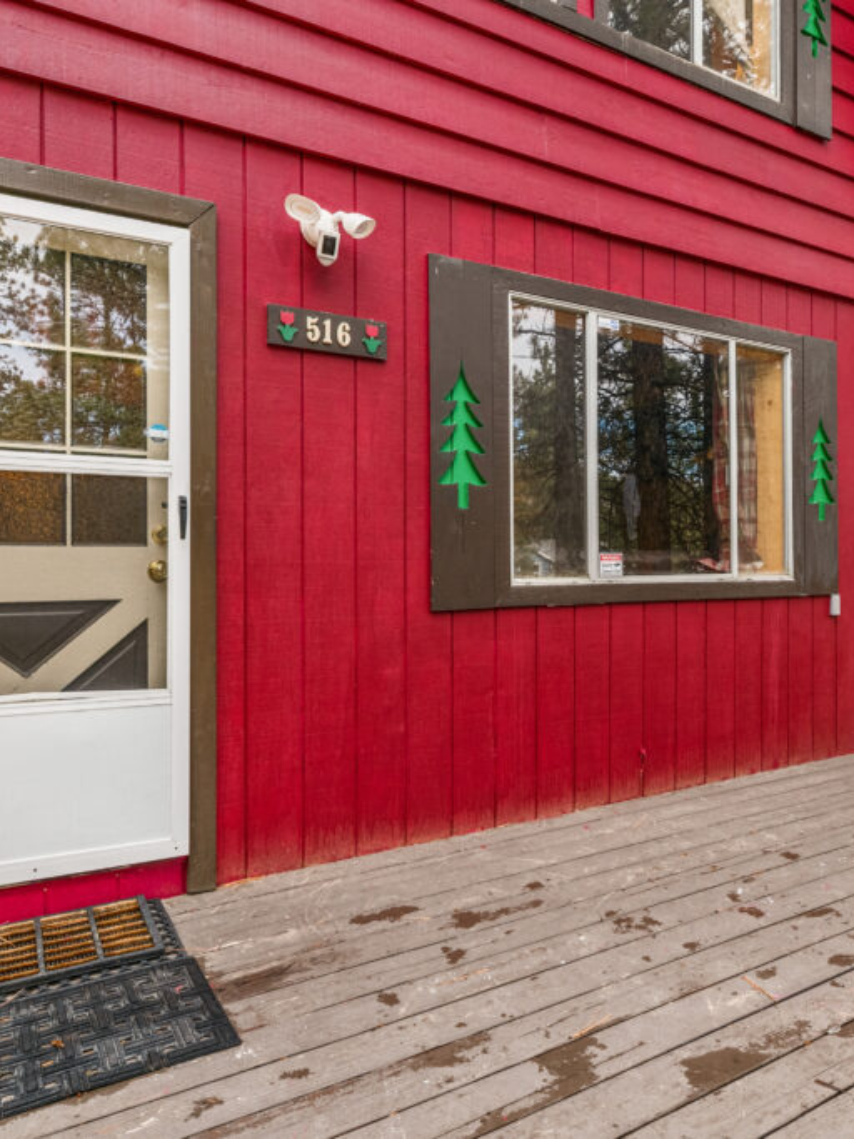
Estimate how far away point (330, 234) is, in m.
2.342
